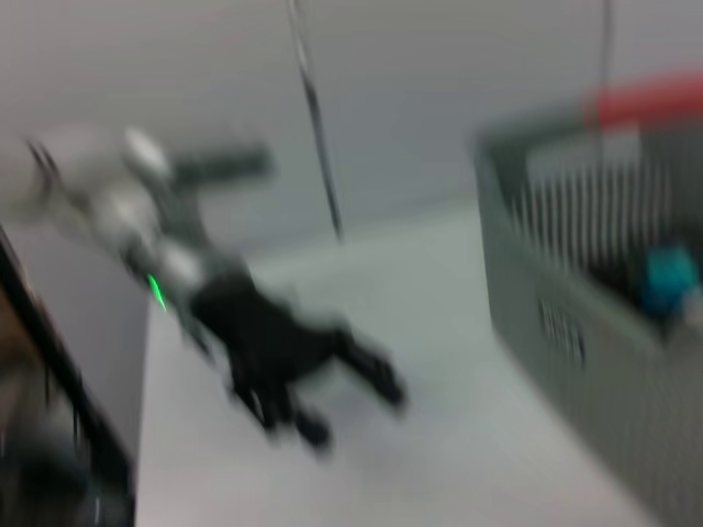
How far away from the viewer does point (462, 366) sit? Round it. Tell me briefly.
Point (462, 366) appears at a camera distance of 57 centimeters.
Say the depth of point (358, 452). Round it. Tell me briefly.
The distance between the lens and point (358, 452) is 51 centimeters.
What's the camera depth reading for point (554, 388)? Round it. Tell me briefly.
Seen from the camera, point (554, 388) lies at a depth of 51 centimeters.
Along the viewing direction, how far away is point (297, 333)? Round it. Tell me briefly.
The distance from the camera to point (297, 333) is 45 centimeters.
Please report the distance between the lens and point (635, 166). Round it. Tell me briefly.
The estimated depth of point (635, 166) from the camera is 62 centimeters.
What depth does the camera see point (482, 230) at? Round it. Tell me briefly.
Point (482, 230) has a depth from the camera of 55 centimeters.
Find the distance between point (317, 416) and the camera. Round it. Tell me briefly.
Point (317, 416) has a depth from the camera of 55 centimeters.
